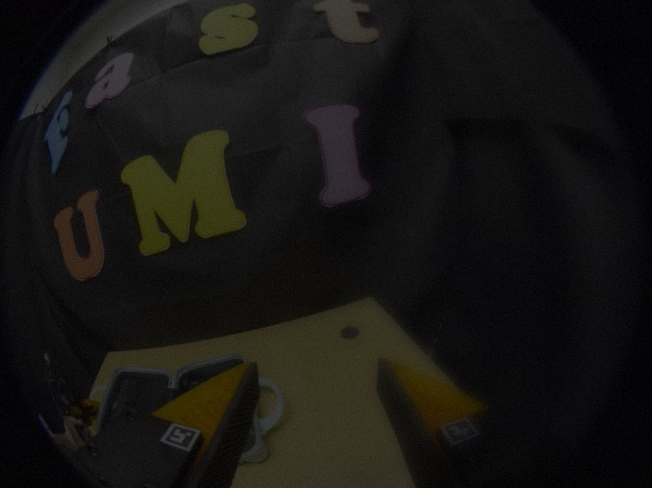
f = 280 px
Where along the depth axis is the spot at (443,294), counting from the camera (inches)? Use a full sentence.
In camera coordinates, the spot at (443,294) has a depth of 41 inches.

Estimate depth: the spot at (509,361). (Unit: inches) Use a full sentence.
Measured from the camera, the spot at (509,361) is 33 inches away.

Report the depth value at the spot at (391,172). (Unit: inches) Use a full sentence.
The spot at (391,172) is at a depth of 33 inches.

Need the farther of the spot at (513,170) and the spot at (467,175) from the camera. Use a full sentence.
Measured from the camera, the farther of the spot at (513,170) and the spot at (467,175) is the spot at (467,175).

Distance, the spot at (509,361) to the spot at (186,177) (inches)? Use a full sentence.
The real-world distance between the spot at (509,361) and the spot at (186,177) is approximately 52 inches.

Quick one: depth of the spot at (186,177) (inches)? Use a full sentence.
Relative to the camera, the spot at (186,177) sits at a depth of 27 inches.

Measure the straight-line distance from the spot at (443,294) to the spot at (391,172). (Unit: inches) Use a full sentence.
The 3D distance between the spot at (443,294) and the spot at (391,172) comes to 23 inches.

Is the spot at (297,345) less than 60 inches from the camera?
Yep.

